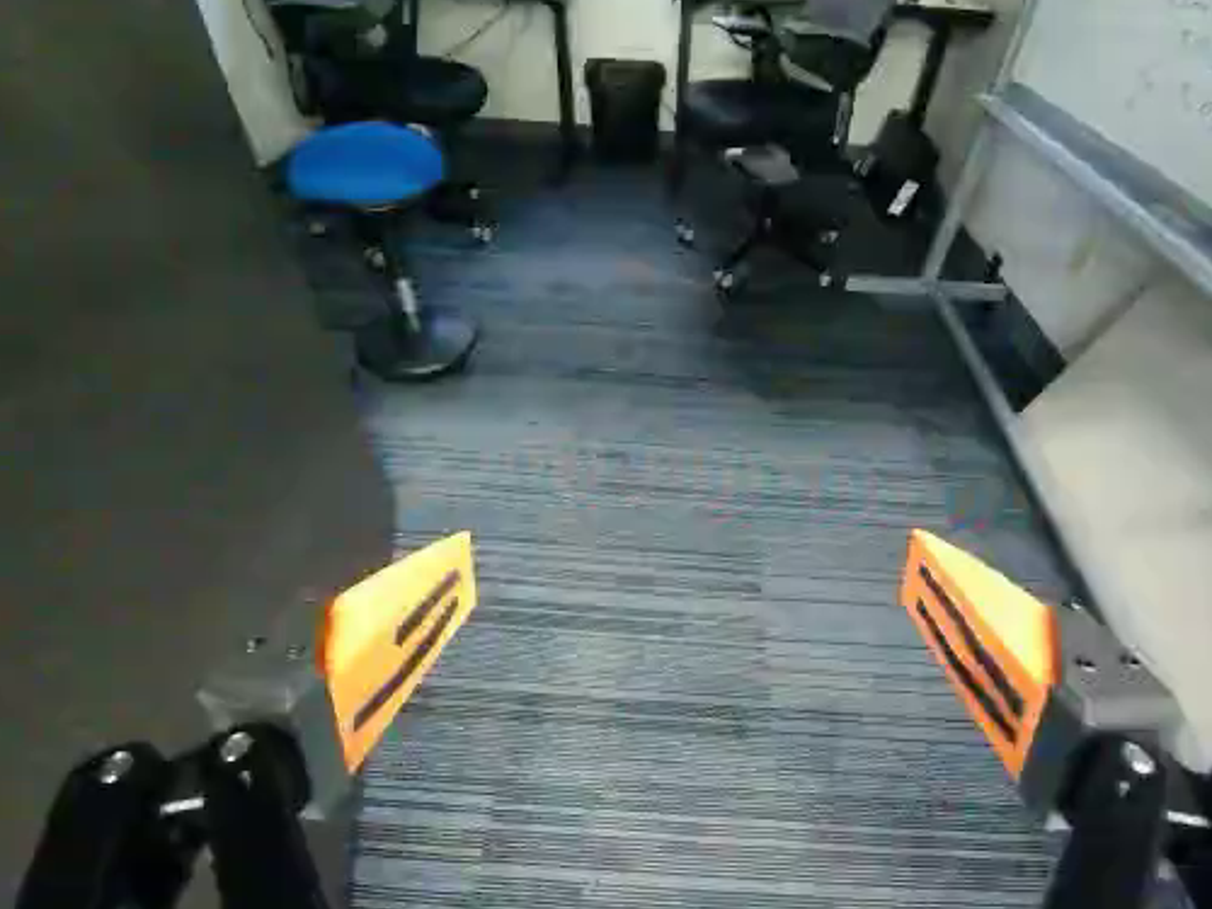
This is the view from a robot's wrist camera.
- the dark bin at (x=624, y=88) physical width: 0.30m
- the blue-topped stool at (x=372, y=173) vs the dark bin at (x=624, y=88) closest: the blue-topped stool
